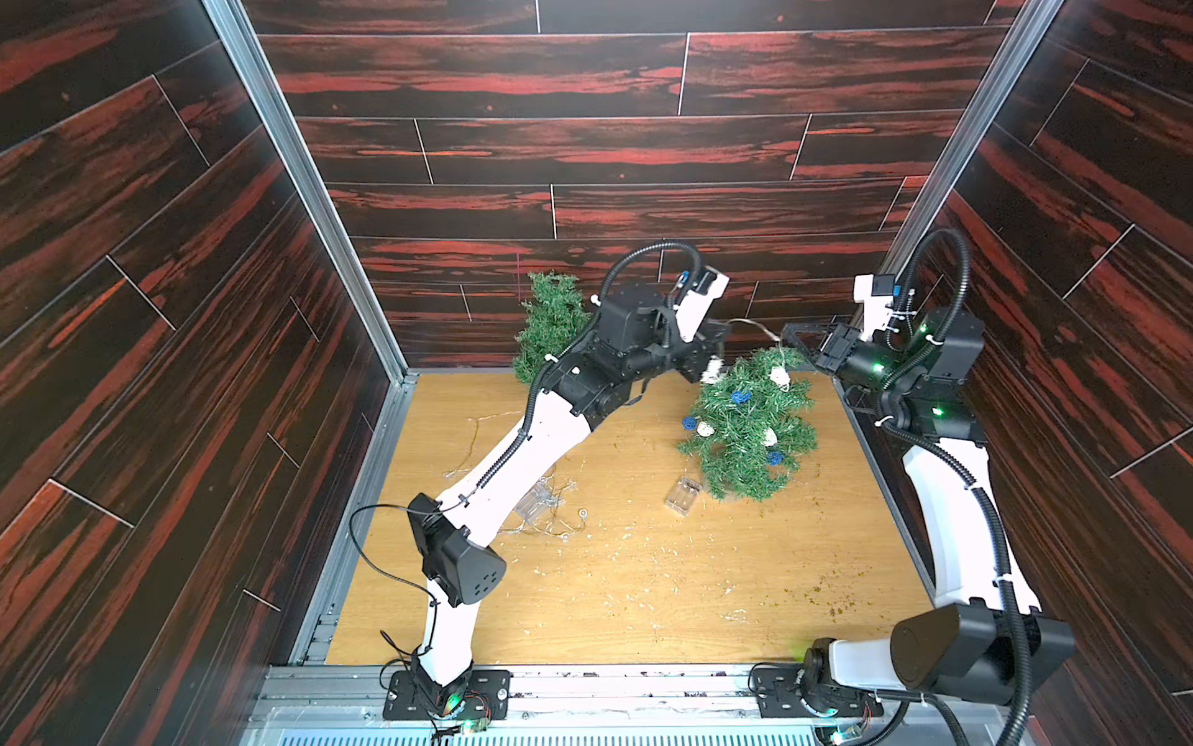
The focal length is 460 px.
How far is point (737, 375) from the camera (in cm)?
73.8
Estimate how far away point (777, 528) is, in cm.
94.3
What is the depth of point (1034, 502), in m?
0.690
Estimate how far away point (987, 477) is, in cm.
47.1
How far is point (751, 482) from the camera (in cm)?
83.9
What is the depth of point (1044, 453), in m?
0.675
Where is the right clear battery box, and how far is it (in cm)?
(684, 492), 98.4 cm
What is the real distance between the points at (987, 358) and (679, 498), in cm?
59.1
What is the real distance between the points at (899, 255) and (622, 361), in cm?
80.3
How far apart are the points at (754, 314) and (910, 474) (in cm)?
66.5
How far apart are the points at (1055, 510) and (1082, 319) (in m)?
0.271
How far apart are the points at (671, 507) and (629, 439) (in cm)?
19.9
